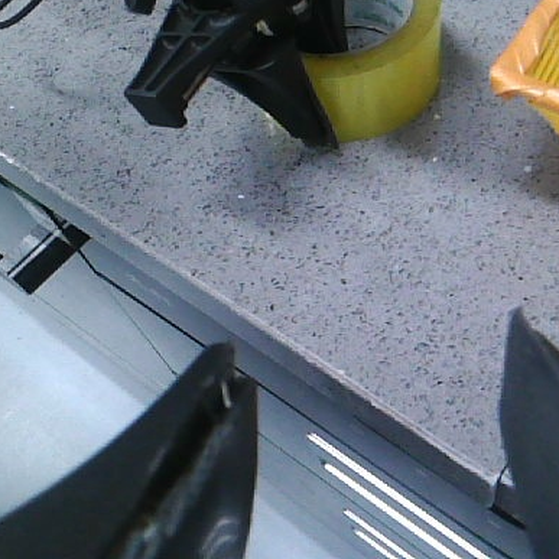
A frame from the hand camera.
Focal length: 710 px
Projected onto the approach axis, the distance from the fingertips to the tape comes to 25.1 cm.
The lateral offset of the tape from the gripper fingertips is 0.5 cm right.
